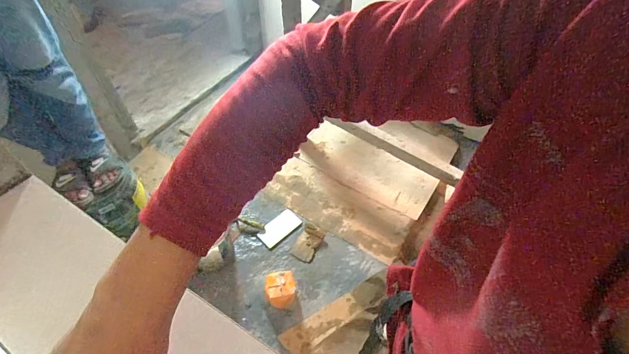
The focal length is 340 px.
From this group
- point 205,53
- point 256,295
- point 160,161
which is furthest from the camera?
point 205,53

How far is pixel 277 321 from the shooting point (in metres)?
1.267

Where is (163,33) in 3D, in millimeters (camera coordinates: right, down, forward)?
(-997, -948, 2247)

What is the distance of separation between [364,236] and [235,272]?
0.565m

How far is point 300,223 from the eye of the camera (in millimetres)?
1538

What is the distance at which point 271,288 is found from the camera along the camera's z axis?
3.842ft

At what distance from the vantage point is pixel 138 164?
5.528ft

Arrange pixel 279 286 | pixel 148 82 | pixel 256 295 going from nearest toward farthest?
1. pixel 279 286
2. pixel 256 295
3. pixel 148 82

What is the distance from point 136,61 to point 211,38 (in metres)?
0.591

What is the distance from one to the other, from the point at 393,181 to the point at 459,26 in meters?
1.490

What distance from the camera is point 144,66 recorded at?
2072 millimetres

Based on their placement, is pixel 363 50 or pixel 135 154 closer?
pixel 363 50

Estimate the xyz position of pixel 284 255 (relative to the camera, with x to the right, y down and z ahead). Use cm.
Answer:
(-12.7, 33.0, 143.3)

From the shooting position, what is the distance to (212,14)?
2.456 meters

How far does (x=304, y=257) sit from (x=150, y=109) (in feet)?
4.208

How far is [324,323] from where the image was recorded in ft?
4.123

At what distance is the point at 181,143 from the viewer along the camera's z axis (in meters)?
1.938

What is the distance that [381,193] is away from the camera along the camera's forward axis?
1647 mm

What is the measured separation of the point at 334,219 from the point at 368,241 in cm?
18.1

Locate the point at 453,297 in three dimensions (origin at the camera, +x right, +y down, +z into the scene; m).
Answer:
(0.141, 0.122, 0.346)

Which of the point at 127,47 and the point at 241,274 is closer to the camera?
the point at 241,274

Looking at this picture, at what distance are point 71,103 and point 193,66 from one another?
1330 millimetres

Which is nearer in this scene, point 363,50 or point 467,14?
point 467,14
